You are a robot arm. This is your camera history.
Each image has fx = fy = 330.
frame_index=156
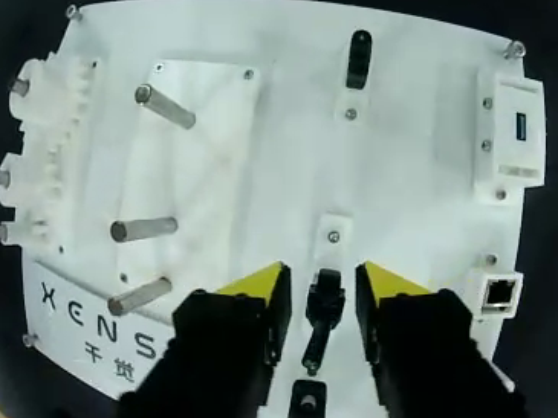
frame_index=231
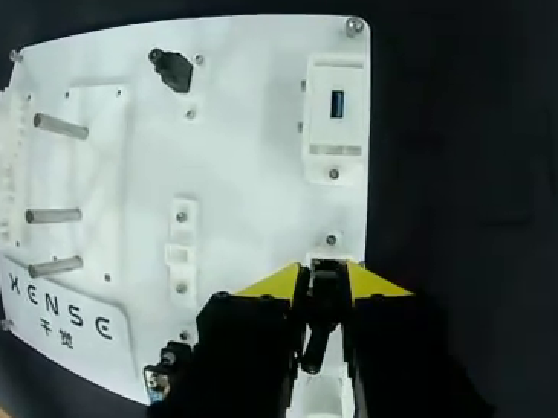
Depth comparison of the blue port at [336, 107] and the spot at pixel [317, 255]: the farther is the spot at pixel [317, 255].
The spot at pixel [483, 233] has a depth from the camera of 15 cm.
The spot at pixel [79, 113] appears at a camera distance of 18 cm.
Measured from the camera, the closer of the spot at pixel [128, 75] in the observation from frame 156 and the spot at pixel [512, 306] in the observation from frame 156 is the spot at pixel [512, 306] in the observation from frame 156.
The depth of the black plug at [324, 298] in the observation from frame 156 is 11 cm.
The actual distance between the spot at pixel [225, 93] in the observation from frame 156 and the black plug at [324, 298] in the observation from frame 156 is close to 10 cm.
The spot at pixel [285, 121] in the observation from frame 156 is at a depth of 14 cm.
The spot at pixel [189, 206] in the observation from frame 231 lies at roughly 17 cm from the camera.
